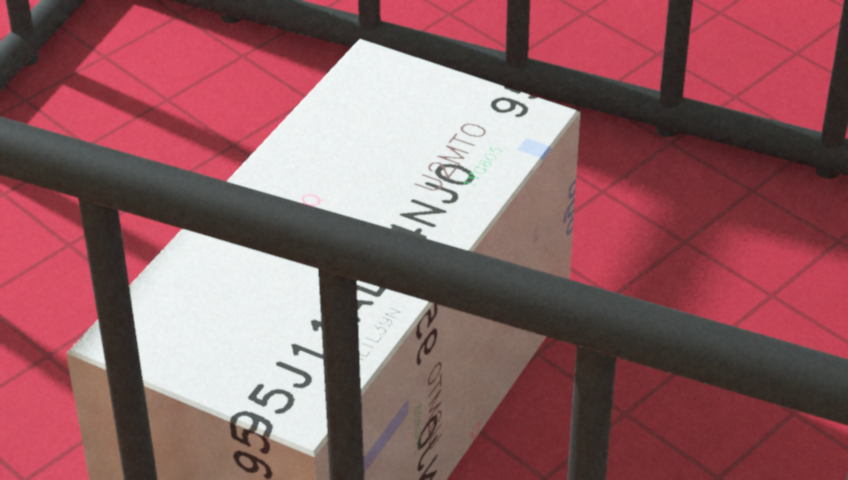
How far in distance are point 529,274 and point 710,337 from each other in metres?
0.033

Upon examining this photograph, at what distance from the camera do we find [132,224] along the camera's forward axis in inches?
22.71

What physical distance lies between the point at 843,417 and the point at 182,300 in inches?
7.03

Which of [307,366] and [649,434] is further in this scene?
[649,434]

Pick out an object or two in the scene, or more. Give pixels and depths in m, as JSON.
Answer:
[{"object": "box", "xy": [263, 309], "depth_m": 0.452}]

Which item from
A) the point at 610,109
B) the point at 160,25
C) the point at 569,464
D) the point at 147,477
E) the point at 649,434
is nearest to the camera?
the point at 569,464

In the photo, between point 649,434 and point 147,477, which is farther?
point 649,434

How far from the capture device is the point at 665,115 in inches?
23.52

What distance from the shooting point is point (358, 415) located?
1.257 ft

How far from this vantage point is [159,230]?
57.5cm

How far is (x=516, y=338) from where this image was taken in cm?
51.8

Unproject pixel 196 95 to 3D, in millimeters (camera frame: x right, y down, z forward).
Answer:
(-70, -45, 620)

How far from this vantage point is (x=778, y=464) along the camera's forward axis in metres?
0.509

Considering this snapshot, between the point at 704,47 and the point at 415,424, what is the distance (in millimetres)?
217

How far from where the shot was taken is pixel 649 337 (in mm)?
333

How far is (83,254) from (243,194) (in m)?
0.220

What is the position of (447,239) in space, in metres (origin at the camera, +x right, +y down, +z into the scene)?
(0.005, 0.000, 0.468)

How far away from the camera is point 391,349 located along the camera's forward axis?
44.2 centimetres
